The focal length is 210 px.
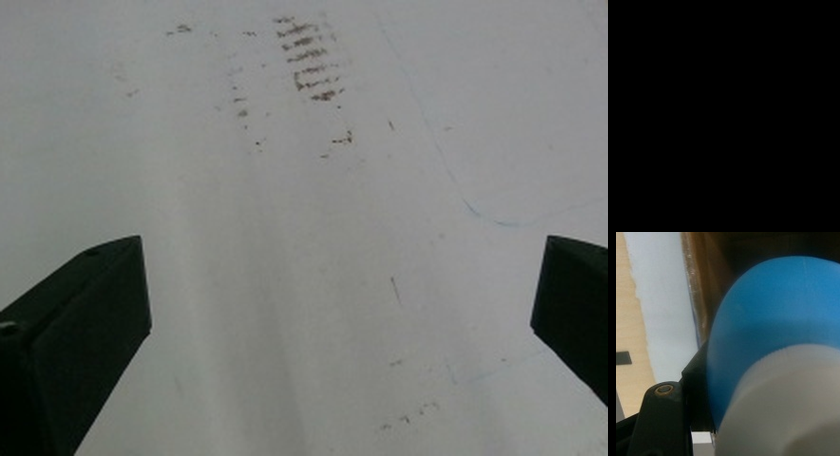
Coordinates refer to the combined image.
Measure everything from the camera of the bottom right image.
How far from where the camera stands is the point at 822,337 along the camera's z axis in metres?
0.070

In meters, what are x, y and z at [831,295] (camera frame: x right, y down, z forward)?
(0.040, -0.019, 0.073)

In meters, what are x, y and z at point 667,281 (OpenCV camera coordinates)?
(-0.078, -0.082, 0.288)

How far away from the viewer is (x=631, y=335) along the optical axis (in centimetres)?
33.2

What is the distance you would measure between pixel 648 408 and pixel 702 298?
0.062 m

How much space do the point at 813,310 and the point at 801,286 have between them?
1.1 centimetres

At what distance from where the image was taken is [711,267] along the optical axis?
5.49 inches

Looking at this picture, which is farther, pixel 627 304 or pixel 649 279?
pixel 627 304

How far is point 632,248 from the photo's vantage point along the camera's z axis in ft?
0.928

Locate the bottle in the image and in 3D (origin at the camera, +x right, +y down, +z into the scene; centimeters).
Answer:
[797,320], at (2.5, -0.8, 7.2)

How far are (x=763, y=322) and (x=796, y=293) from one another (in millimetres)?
17

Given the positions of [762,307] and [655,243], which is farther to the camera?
[655,243]

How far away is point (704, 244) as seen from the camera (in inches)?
4.96

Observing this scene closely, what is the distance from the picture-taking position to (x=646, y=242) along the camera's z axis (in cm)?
27.8

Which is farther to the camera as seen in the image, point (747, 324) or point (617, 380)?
point (617, 380)

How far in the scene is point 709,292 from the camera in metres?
0.130

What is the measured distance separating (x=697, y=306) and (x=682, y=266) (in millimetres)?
186

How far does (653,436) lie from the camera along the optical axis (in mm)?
67
